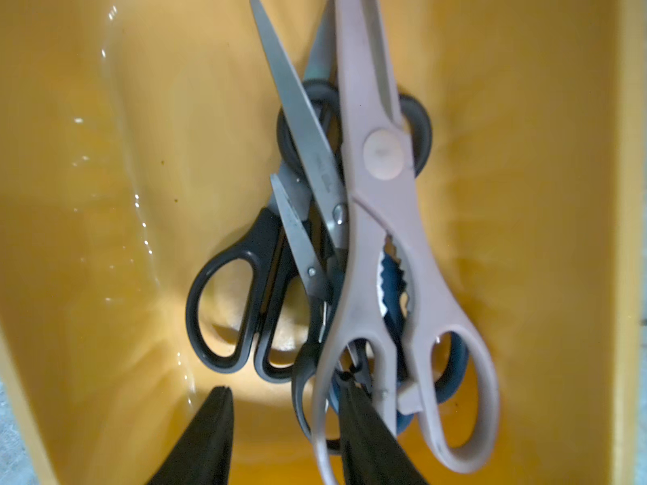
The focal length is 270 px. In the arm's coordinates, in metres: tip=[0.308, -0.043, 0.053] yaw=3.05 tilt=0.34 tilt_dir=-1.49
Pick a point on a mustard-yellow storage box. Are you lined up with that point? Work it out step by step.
Mustard-yellow storage box: at (70, 251)
Where the gripper would land: (288, 367)
Gap right in the picture ~ -0.081 m
Gap up in the picture ~ 0.049 m
Picture right, in the arm's axes = (cos(yaw), sin(yaw)) = (cos(3.05), sin(3.05)) = (-0.996, 0.091)
Picture up, in the arm's axes = (-sin(yaw), cos(yaw)) = (-0.091, -0.996)
Move = gap right * picture right + gap up * picture up = -0.081 * (-0.996, 0.091) + 0.049 * (-0.091, -0.996) = (0.076, -0.056) m
Goal = tip + move = (0.308, -0.043) + (0.076, -0.056) = (0.384, -0.099) m
Length of the move = sqrt(0.076**2 + (-0.056)**2) = 0.094 m
Lined up (within 0.02 m)? 0.094 >= 0.02, so no
